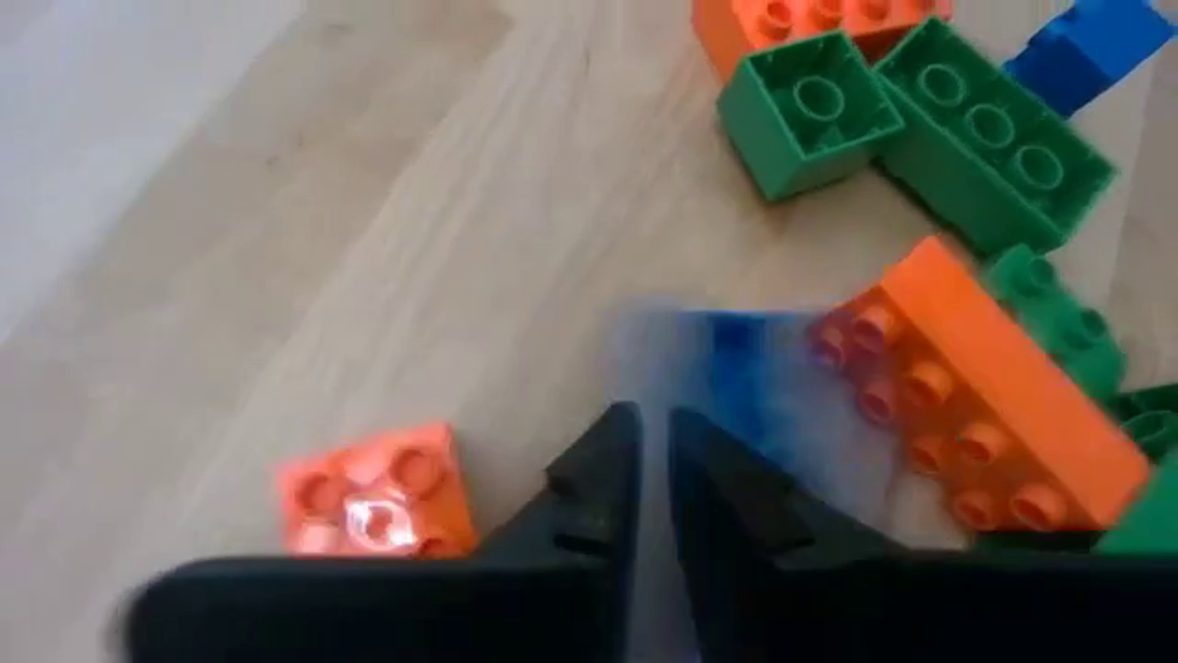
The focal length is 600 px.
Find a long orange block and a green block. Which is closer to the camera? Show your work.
Long orange block: pixel (1037, 463), depth: about 11.7 cm
Green block: pixel (807, 111), depth: about 14.3 cm
Depths: 11.7 < 14.3
Answer: long orange block
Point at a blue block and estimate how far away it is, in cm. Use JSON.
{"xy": [1097, 39], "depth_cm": 15.3}
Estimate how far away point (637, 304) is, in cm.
14.5
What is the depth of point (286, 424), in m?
0.12
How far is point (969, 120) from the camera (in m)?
0.15
